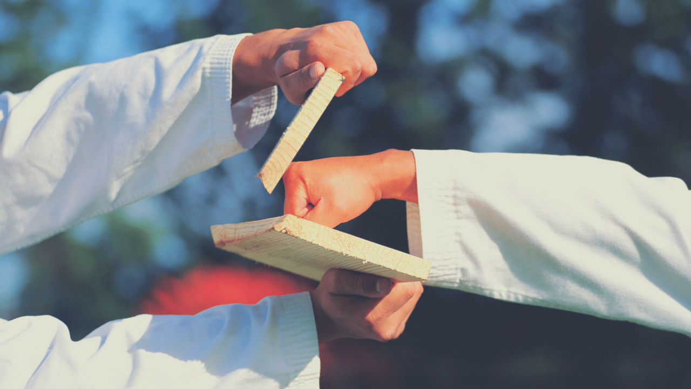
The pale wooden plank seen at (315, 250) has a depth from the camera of fifty-six centimetres.
